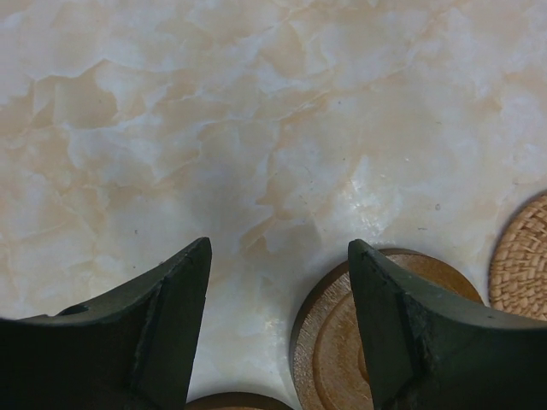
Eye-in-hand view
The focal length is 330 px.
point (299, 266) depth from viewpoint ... 17.3 cm
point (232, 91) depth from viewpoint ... 16.3 cm
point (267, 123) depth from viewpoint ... 16.6 cm
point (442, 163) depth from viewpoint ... 17.9 cm
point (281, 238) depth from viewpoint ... 17.0 cm
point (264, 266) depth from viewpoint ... 17.0 cm
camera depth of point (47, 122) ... 15.3 cm
